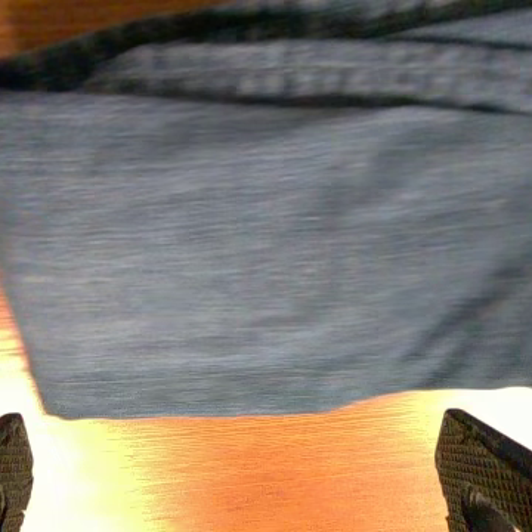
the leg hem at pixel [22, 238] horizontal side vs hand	left
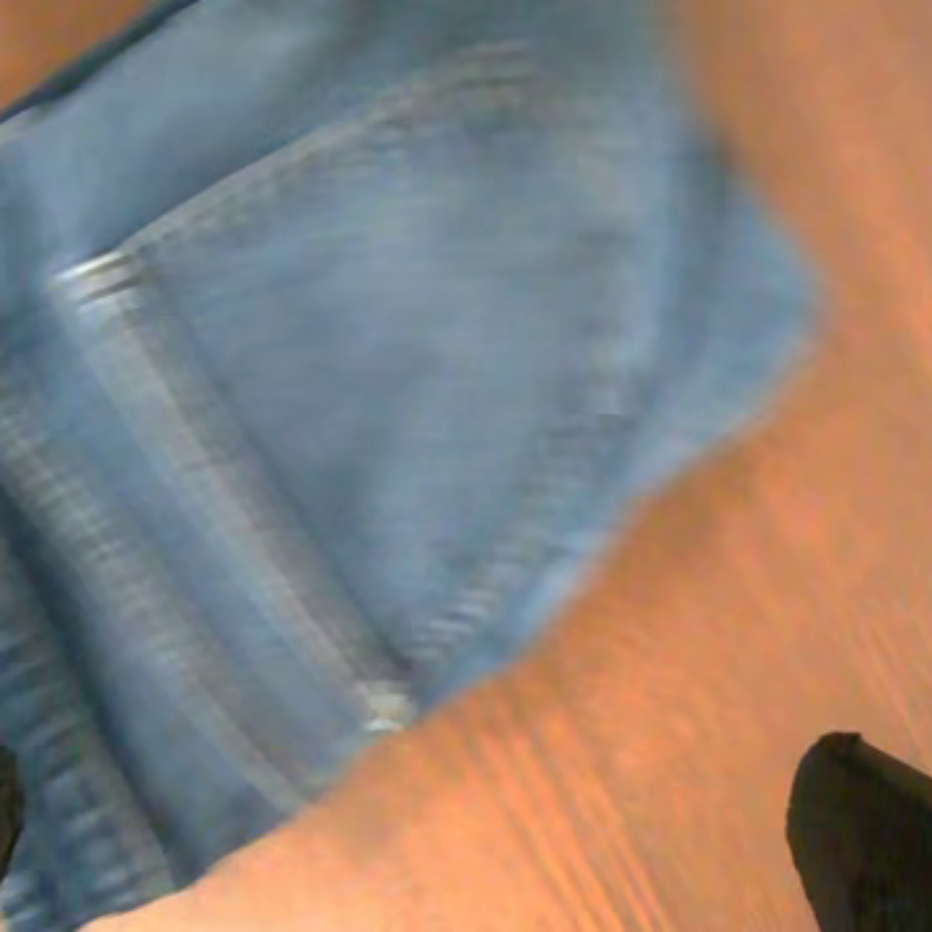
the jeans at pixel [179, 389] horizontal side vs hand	left
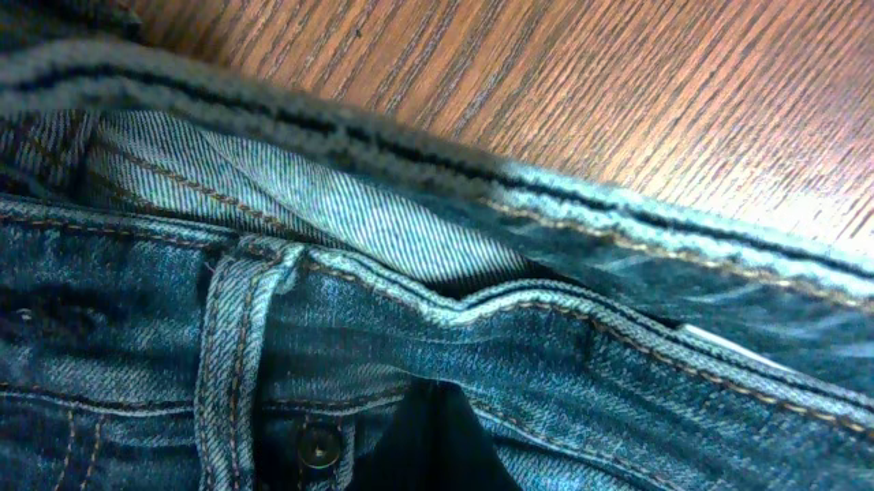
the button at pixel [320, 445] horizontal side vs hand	left
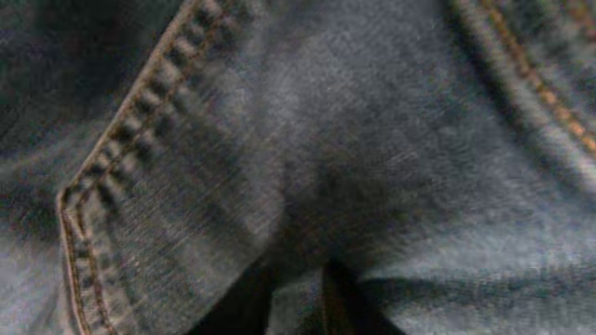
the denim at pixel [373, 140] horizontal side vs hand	right
